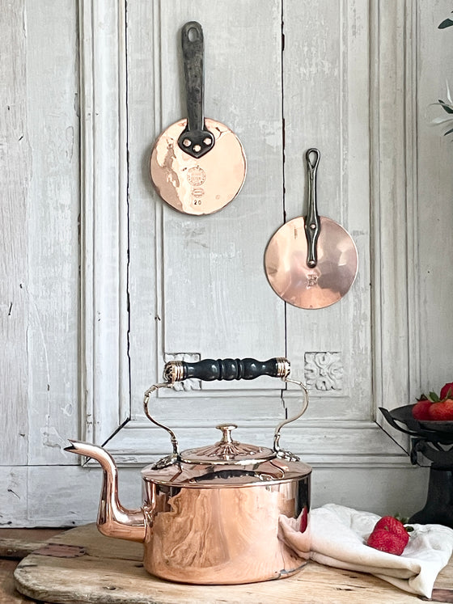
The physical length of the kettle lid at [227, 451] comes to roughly 0.12 meters.
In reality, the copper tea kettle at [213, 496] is 0.31 meters wide.
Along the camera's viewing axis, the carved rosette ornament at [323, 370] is 1.87 meters out.
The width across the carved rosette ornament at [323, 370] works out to 0.07 meters.
